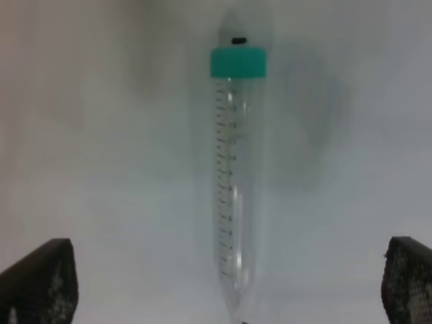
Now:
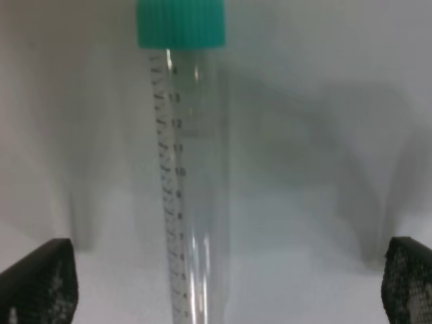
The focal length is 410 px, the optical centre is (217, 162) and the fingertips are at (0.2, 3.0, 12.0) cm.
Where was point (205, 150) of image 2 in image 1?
[251, 143]
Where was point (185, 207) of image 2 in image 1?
[234, 183]
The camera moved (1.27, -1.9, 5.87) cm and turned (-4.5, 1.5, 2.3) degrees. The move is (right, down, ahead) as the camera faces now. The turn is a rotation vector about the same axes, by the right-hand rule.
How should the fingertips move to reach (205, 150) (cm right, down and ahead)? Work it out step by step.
In image 1: (251, 143)
Lens distortion: small
Corrected for the turn = (251, 143) rotated by (4.5, -1.5, -2.3) degrees = (239, 109)
Parallax in y = 109 − 150 = -41 px
Pixels from centre = 109 − 162 = -53 px
Depth = (focal length × move down − pixels from centre × move ahead) ÷ parallax = (410 × (-1.9) − (-53) × 5.87) ÷ (-41) = (-779 − (-311.11)) ÷ (-41) = -467.89 ÷ (-41) = 11.4 cm
Right of the camera = (x − centre x) × depth ÷ focal length = (205 − 217) × 11.4 ÷ 410 = -0.3 cm
Down from the camera = (y − centre y) × depth ÷ focal length = (150 − 162) × 11.4 ÷ 410 = -0.3 cm
From the fingertips = (right, down, depth) − fingertips = (-0.3, -0.3, 11.4) − (0.2, 3.0, 12.0) = (-0.5, -3.3, -0.6) cm
Would the fingertips close on that exact spot? no
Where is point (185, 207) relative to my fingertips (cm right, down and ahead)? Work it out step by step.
In image 1: (234, 183)
Lens distortion: small
Corrected for the turn = (234, 183) rotated by (4.5, -1.5, -2.3) degrees = (223, 150)
Parallax in y = 150 − 207 = -57 px
Pixels from centre = 150 − 162 = -12 px
Depth = (focal length × move down − pixels from centre × move ahead) ÷ parallax = (410 × (-1.9) − (-12) × 5.87) ÷ (-57) = (-779 − (-70.44)) ÷ (-57) = -708.56 ÷ (-57) = 12.4 cm
Right of the camera = (x − centre x) × depth ÷ focal length = (185 − 217) × 12.4 ÷ 410 = -1.0 cm
Down from the camera = (y − centre y) × depth ÷ focal length = (207 − 162) × 12.4 ÷ 410 = 1.4 cm
From the fingertips = (right, down, depth) − fingertips = (-1.0, 1.4, 12.4) − (0.2, 3.0, 12.0) = (-1.2, -1.6, 0.4) cm
Would the fingertips close on that exact spot? maybe
